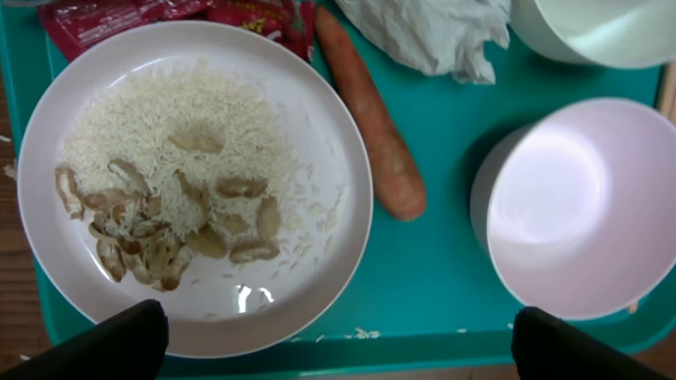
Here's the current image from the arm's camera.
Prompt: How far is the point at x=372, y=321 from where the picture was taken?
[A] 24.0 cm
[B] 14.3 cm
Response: A

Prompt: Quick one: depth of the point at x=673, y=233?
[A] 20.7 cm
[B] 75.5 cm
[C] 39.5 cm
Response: A

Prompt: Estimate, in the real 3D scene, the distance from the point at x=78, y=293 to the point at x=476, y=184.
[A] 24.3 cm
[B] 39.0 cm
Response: A

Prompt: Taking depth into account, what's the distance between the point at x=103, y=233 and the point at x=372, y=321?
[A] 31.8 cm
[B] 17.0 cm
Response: B

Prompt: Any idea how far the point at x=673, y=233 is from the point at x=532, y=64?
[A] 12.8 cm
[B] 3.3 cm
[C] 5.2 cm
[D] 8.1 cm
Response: A

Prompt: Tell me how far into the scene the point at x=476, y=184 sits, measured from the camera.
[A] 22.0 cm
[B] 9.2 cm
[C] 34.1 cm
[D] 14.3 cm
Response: A

